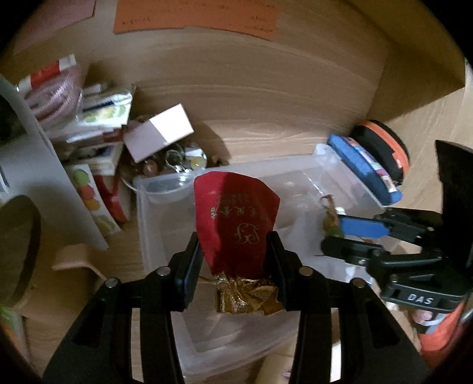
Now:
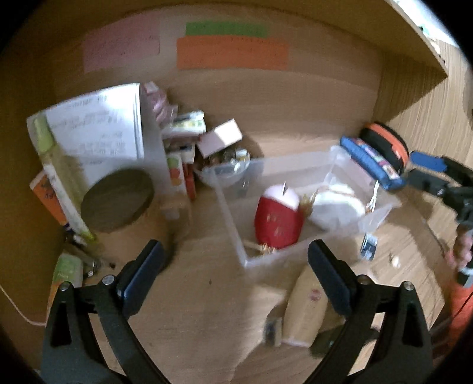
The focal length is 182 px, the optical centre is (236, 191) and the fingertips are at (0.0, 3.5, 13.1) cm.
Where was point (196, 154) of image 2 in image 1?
[121, 159]
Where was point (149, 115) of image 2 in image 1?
[27, 116]
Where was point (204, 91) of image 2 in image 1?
[148, 62]
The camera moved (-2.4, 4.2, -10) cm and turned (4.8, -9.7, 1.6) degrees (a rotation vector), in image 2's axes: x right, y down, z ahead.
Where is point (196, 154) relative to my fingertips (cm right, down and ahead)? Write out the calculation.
Match in image 1: (121, 159)
Lens distortion: too large to triangulate
Estimated depth ≈ 29.3 cm
Right of the camera ≈ -6.7 cm
Down from the camera ≈ -6.1 cm
Offset = (right, down, depth) - fingertips = (-6.7, -6.1, 29.3) - (0.0, 3.5, 13.1) = (-6.7, -9.6, 16.2) cm
Would the fingertips close on that exact spot? no
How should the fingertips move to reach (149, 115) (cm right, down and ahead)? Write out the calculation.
Match in image 1: (27, 116)
Lens distortion: too large to triangulate
Estimated depth ≈ 16.3 cm
Right of the camera ≈ -9.1 cm
Down from the camera ≈ -8.0 cm
Offset = (right, down, depth) - fingertips = (-9.1, -8.0, 16.3) - (0.0, 3.5, 13.1) = (-9.1, -11.5, 3.2) cm
Would the fingertips close on that exact spot? no
